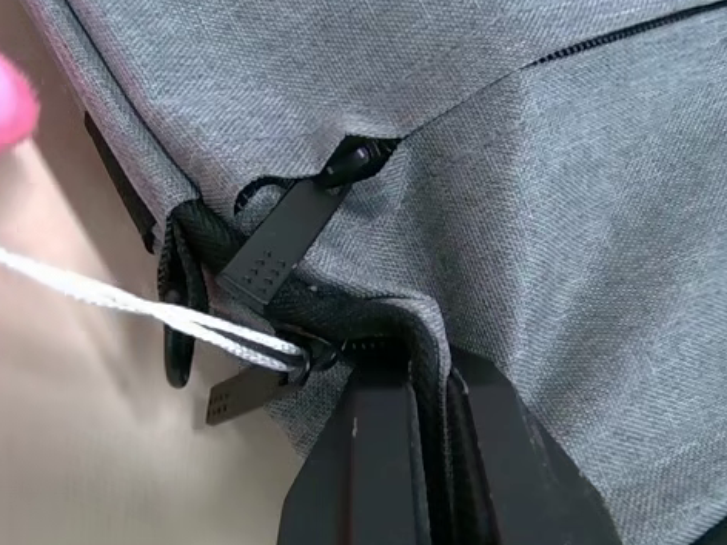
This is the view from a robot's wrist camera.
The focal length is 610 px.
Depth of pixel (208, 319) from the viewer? Roughly 9.0 centimetres from the viewpoint.
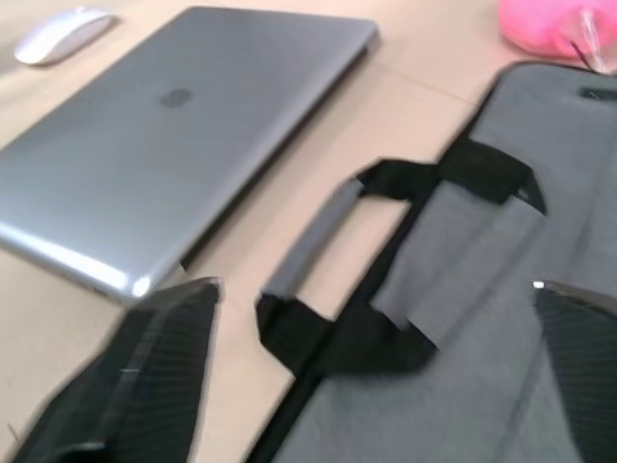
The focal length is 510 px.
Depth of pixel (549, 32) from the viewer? Roughly 37.7 centimetres from the viewpoint.
